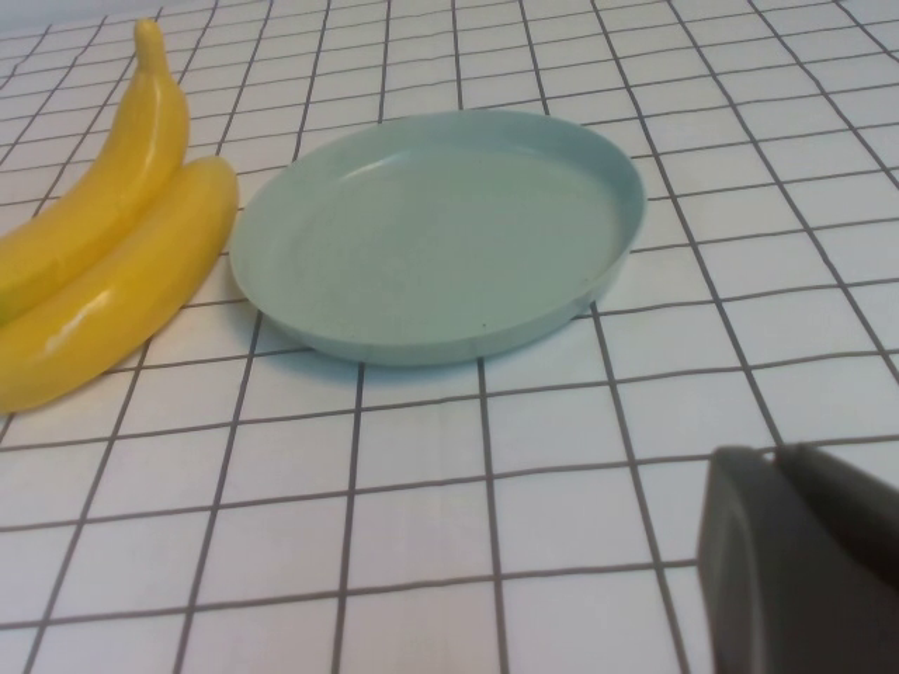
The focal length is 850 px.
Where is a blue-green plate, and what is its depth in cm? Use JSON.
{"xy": [437, 239], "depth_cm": 40.0}
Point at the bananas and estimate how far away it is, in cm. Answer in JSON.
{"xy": [128, 281], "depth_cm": 35.3}
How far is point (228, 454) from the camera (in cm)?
31.6
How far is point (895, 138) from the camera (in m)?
0.42
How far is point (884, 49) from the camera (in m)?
0.50
